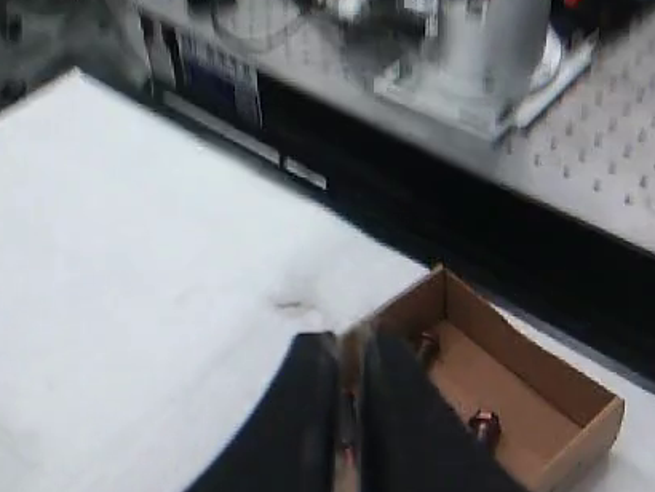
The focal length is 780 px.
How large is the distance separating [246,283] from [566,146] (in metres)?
0.298

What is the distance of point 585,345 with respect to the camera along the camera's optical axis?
612 millimetres

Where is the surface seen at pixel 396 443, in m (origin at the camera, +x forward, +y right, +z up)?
(0.088, 0.008, -0.021)

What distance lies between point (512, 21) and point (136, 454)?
1.431ft

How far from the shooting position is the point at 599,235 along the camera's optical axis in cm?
58.8

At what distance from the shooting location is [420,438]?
88mm

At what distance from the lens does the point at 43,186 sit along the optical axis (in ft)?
2.484

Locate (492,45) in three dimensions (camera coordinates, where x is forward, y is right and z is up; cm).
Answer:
(65.1, 14.0, 16.9)

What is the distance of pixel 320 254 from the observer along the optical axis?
67.8 cm

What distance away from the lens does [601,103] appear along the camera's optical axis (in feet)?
2.358

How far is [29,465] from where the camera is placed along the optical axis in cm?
54.4

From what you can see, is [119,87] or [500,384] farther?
[119,87]

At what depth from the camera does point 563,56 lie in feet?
2.510

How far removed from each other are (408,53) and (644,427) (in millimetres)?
427

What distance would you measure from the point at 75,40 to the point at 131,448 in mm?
1898

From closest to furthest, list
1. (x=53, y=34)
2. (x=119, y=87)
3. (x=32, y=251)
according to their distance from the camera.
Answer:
(x=32, y=251)
(x=119, y=87)
(x=53, y=34)

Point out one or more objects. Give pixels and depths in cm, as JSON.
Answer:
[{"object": "box", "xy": [553, 451], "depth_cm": 53.5}]

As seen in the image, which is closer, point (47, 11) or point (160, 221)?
point (160, 221)
